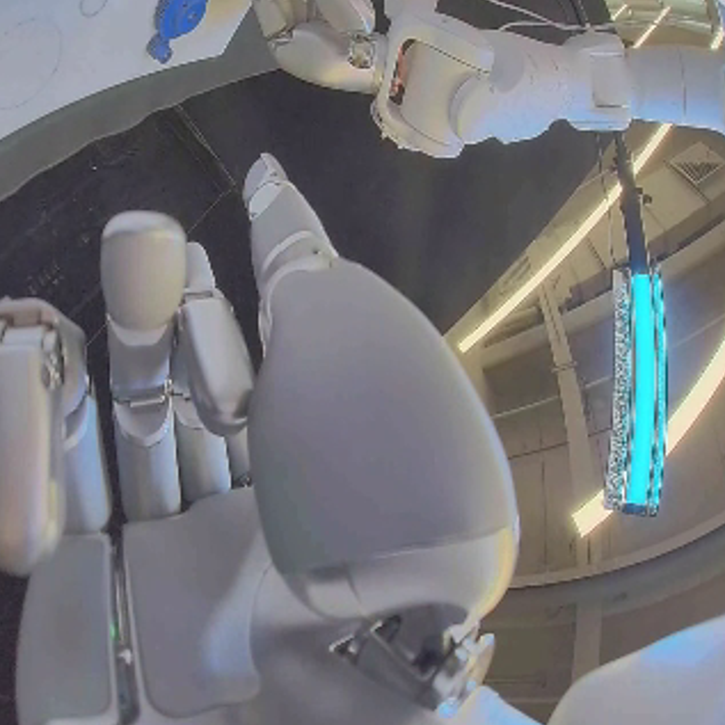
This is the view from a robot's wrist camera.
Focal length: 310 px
The camera depth at pixel x=85, y=236 is 48.7 centimeters.
Between pixel x=325, y=213 and pixel x=479, y=252, the more distant from the lens is pixel x=479, y=252.
The photo places pixel x=424, y=234 at a depth of 115.8 centimeters.
In this image, the depth of pixel x=202, y=170 is roughly 73.8 centimeters.
From the viewpoint of this photo, pixel x=83, y=305 is 50.3 centimeters away.
As the crow flies, pixel x=479, y=252 to pixel x=325, y=213 is 65.4 centimeters.
Pixel x=444, y=200 lies at roughly 110.4 centimeters from the camera.
